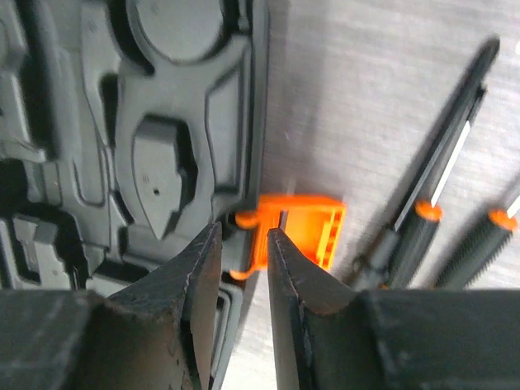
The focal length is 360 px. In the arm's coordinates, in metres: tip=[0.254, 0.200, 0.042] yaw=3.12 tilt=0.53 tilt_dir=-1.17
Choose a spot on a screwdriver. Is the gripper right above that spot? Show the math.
Screwdriver: pixel (488, 237)
Where the gripper would land: (243, 233)
Error right in the picture ~ 0.100 m
Error up in the picture ~ -0.001 m
Picture right, in the arm's axes = (cos(yaw), sin(yaw)) = (cos(3.12), sin(3.12)) = (-1.000, 0.022)
Picture up, in the arm's axes = (-sin(yaw), cos(yaw)) = (-0.022, -1.000)
Move = error right * picture right + error up * picture up = 0.100 * (-1.000, 0.022) + (-0.001) * (-0.022, -1.000) = (-0.100, 0.003) m
New position = tip + move = (0.254, 0.200) + (-0.100, 0.003) = (0.154, 0.203) m
Distance to move = sqrt((-0.100)**2 + 0.003**2) = 0.100 m
Lined up (within 0.02 m)? 0.100 >= 0.02, so no
